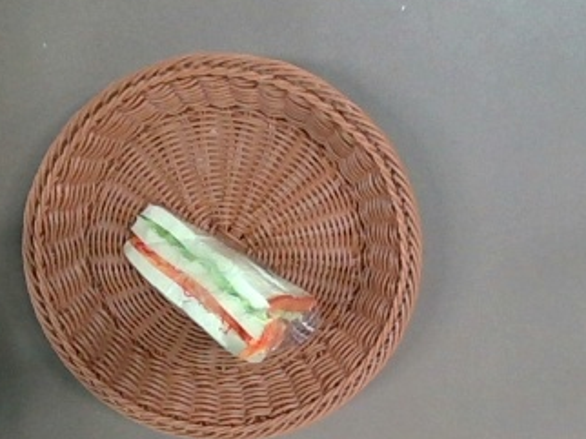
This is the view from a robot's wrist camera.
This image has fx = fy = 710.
point x=101, y=101 depth (from camera) (inches): 19.5
point x=171, y=20 depth (from camera) (inches): 21.2
point x=40, y=410 depth (from camera) (inches): 23.4
point x=293, y=24 depth (from camera) (inches): 21.3
point x=421, y=59 depth (from camera) (inches): 21.6
point x=541, y=142 depth (from camera) (inches): 22.2
point x=40, y=410 → point x=408, y=84 length (inches): 16.1
d(point x=293, y=24, point x=541, y=142) (inches): 8.3
